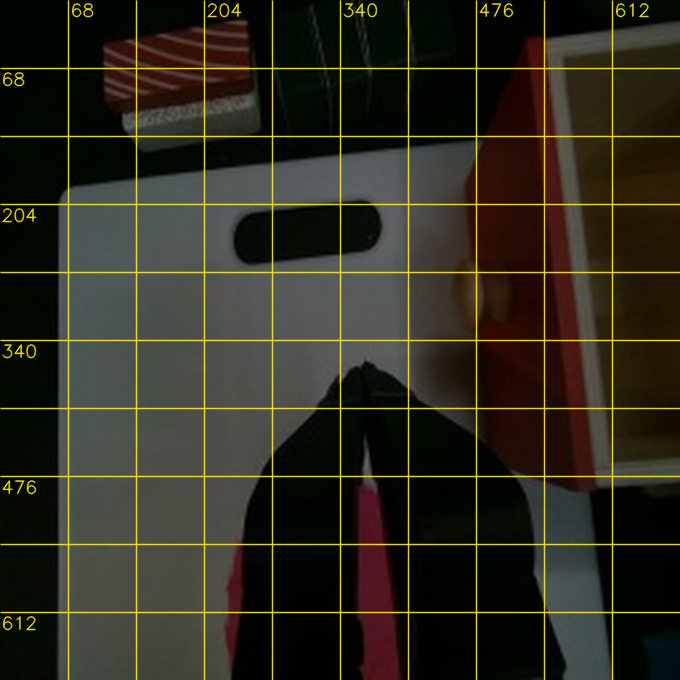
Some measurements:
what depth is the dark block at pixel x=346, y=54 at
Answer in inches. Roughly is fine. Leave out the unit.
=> 9
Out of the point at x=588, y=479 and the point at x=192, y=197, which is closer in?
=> point at x=588, y=479
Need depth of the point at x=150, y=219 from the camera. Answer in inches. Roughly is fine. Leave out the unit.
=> 9
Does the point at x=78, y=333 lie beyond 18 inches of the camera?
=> No.
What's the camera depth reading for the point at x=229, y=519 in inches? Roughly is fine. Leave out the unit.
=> 9
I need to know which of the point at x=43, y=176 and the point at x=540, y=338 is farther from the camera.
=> point at x=43, y=176
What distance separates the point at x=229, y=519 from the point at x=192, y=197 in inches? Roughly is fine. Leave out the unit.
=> 5
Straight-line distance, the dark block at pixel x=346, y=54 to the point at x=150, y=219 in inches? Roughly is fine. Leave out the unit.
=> 5
